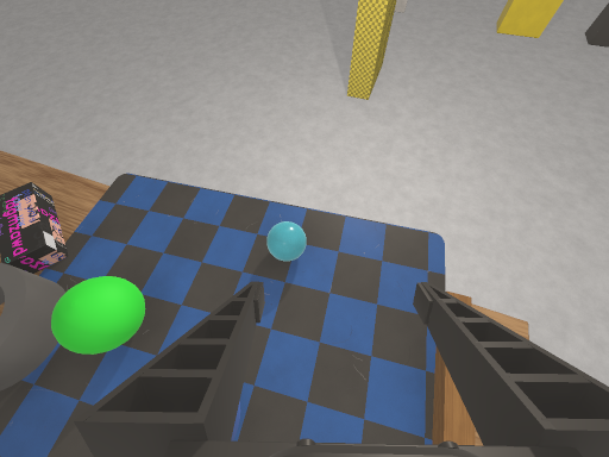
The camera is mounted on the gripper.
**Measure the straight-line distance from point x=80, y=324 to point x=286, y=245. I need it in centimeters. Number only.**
17.7

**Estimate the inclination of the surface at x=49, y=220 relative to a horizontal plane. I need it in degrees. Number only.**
90

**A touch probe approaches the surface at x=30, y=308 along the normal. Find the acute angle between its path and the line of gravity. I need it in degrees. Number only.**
89

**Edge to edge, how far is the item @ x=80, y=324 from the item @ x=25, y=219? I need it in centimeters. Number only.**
8.5

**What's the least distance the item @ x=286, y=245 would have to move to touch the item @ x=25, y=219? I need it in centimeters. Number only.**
23.5

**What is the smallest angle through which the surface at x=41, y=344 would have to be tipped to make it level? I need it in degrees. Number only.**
90

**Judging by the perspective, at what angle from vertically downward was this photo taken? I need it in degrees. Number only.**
30

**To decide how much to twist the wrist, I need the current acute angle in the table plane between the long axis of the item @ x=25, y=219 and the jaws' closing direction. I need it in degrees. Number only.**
53

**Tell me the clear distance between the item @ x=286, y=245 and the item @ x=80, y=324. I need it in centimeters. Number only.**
12.7

